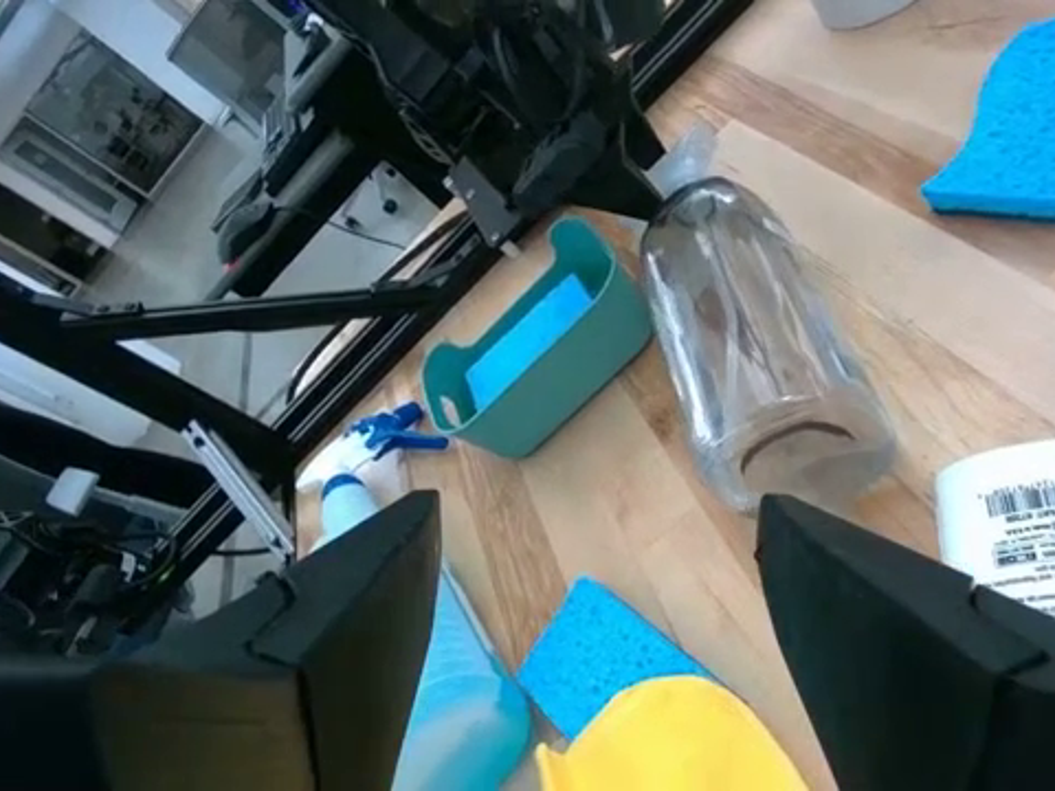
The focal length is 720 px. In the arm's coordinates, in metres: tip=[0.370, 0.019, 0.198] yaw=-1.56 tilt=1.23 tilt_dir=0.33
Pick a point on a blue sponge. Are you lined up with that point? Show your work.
Blue sponge: pixel (1040, 161)
Where the gripper would land if lowered vertically: below the picture
Offset right in the picture ≈ 0.116 m
Offset up in the picture ≈ 0.226 m
Picture right, in the arm's axes = (cos(yaw), sin(yaw)) = (cos(-1.56), sin(-1.56)) = (0.011, -1.000)
Picture up, in the arm's axes = (-sin(yaw), cos(yaw)) = (1.000, 0.011)
Move = offset right × picture right + offset up × picture up = 0.116 × (0.011, -1.000) + 0.226 × (1.000, 0.011) = (0.227, -0.114) m
New position = tip + move = (0.370, 0.019) + (0.227, -0.114) = (0.597, -0.095) m
Distance to move = √(0.227² + (-0.114)²) = 0.254 m
Lined up (within 0.02 m)? 0.254 ≥ 0.02, so no
